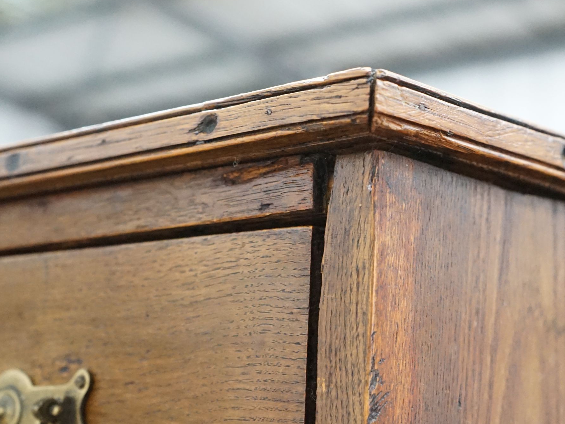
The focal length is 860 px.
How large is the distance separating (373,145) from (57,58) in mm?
5046

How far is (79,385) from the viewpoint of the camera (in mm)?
573

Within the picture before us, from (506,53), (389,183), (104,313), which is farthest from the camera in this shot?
(506,53)

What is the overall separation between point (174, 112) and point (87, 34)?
14.8 ft

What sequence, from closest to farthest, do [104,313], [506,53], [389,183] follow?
[389,183] → [104,313] → [506,53]

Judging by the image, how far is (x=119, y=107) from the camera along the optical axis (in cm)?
582

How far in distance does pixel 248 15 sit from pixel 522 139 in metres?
4.04

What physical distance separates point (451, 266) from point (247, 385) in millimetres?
134

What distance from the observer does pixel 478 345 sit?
496 millimetres

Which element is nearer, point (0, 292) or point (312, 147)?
point (312, 147)

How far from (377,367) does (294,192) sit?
111mm

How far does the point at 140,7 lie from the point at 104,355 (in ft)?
13.4

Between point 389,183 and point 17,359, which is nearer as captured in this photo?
point 389,183

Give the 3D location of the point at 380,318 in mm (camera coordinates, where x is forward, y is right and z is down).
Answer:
(434, 50, 54)

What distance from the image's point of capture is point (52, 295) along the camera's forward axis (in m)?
0.61

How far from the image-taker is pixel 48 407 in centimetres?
58

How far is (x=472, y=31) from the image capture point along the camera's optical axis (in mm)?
4418

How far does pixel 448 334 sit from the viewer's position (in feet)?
1.57

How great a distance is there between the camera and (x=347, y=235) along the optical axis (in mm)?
449

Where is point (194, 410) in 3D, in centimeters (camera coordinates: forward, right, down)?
(51, -5, 12)

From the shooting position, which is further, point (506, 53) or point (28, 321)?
point (506, 53)

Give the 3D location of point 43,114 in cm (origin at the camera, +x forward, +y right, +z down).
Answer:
(602, -166, -68)

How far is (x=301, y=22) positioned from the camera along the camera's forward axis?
4449 millimetres
